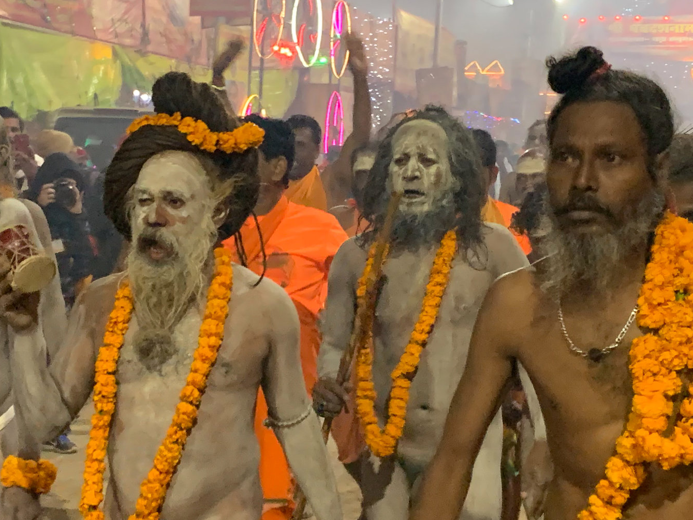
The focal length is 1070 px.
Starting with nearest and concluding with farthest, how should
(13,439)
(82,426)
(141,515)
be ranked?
(141,515) < (13,439) < (82,426)

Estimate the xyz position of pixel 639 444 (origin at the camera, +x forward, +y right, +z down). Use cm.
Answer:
(241, 65, 41)

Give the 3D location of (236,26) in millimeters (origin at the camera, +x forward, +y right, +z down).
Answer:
(22563, -2303, -4870)

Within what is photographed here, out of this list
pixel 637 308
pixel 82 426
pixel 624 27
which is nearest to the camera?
pixel 637 308

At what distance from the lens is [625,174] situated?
2575 mm

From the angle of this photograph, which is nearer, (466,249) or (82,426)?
(466,249)

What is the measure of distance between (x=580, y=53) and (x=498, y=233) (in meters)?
1.72

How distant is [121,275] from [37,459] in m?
0.67

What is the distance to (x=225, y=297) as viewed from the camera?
3284mm

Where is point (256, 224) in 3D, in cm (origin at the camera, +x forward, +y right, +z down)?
(370, -31, -12)

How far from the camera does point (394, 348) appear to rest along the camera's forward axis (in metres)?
4.18

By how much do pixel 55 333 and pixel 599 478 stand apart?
87.9 inches

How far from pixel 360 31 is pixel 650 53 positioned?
1298 inches

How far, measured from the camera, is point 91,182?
11.5 metres

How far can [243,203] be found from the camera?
11.5 feet

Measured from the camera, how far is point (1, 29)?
17238 mm

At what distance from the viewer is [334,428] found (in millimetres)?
4501

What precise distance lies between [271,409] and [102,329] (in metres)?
0.59

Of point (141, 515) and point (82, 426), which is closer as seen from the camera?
point (141, 515)

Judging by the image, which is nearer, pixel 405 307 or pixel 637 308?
pixel 637 308

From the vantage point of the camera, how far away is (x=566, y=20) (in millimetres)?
67326

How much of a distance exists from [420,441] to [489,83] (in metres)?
48.9

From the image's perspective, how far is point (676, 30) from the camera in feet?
197
